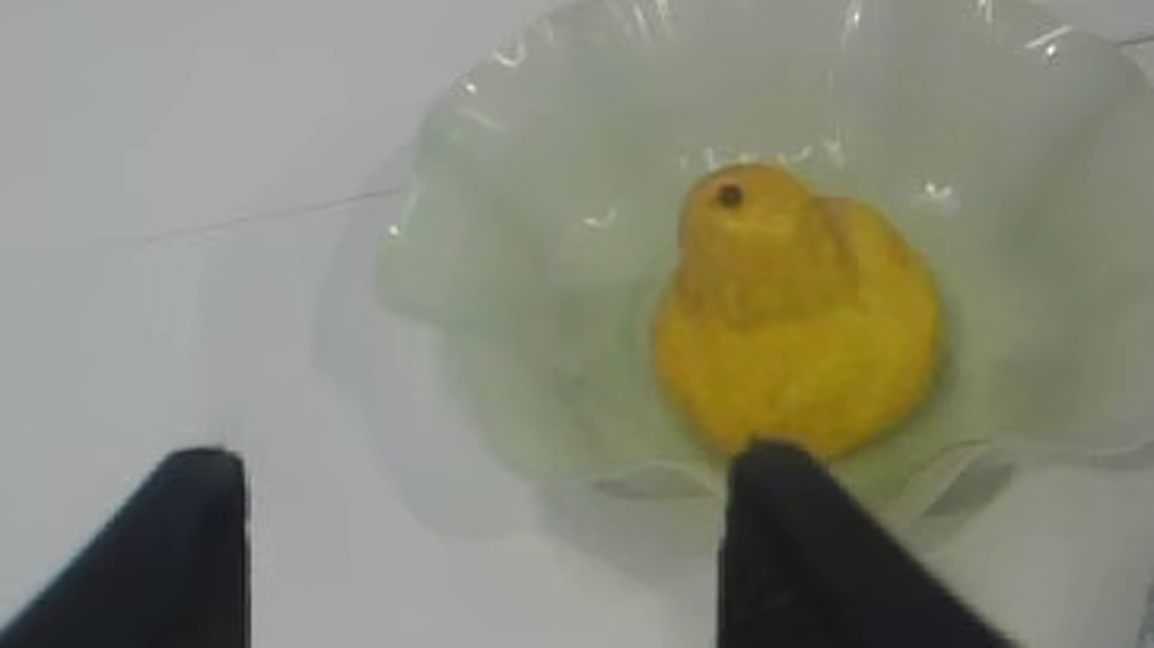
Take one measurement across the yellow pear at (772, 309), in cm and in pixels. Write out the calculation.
Real span: about 7.0 cm
Endpoints: (660, 303), (942, 319)
Span in the image = sqrt((942 - 660)^2 + (319 - 303)^2) = 282 px
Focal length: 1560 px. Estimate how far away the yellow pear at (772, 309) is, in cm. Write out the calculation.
Depth = focal length * real span / span in the image = 1560 * 7.0 / 282 = 38.7 cm
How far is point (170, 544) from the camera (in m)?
0.10
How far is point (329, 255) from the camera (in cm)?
50.4
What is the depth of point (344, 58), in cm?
58.3
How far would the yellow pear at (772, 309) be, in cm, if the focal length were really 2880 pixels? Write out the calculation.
Depth = focal length * real span / span in the image = 2880 * 7.0 / 282 = 71.5 cm
